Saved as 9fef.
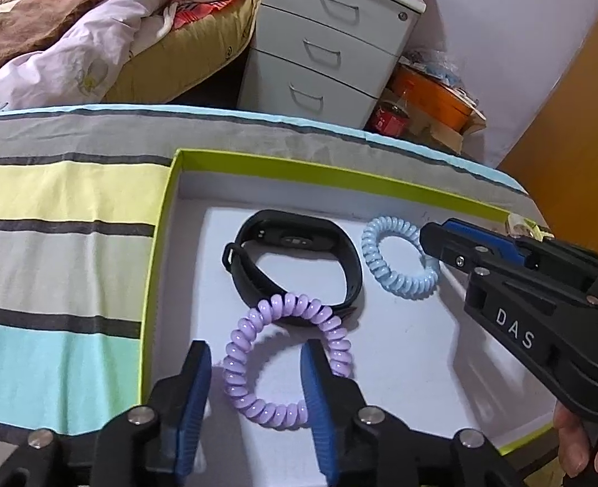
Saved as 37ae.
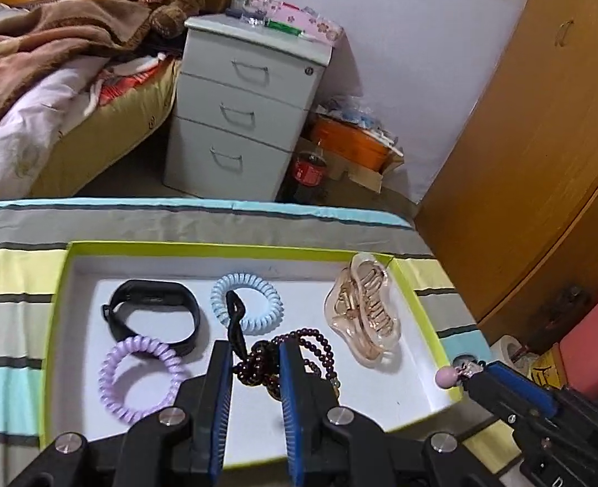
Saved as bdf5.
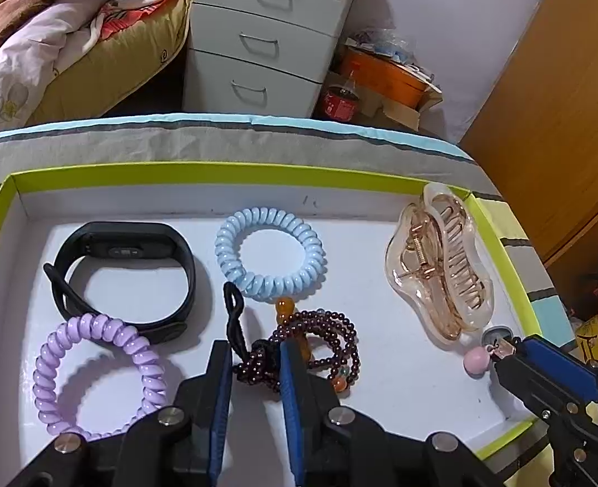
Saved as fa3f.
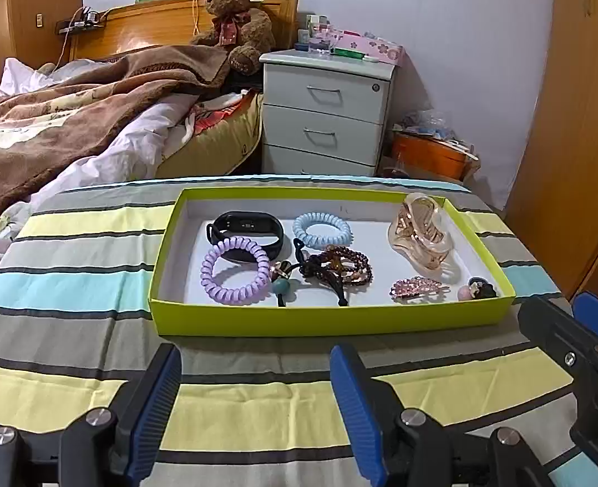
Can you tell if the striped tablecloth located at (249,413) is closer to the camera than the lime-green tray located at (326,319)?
yep

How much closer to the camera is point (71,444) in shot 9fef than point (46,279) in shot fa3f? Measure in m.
0.172

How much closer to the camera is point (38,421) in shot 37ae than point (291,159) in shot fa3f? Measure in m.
0.981

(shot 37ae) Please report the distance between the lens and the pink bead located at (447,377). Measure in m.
0.202

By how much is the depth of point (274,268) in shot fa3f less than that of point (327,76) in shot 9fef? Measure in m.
0.593

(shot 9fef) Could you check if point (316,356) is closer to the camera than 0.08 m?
nope

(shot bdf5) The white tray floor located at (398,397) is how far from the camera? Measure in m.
0.145

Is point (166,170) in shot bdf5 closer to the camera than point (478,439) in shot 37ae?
yep

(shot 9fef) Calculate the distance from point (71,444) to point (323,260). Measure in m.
0.143

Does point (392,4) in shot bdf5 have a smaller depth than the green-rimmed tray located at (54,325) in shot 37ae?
nope

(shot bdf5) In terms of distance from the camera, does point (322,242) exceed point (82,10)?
nope

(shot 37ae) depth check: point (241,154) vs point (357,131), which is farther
point (357,131)

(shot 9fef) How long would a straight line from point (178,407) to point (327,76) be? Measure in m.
0.922

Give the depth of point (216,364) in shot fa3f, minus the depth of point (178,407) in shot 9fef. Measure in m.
0.124

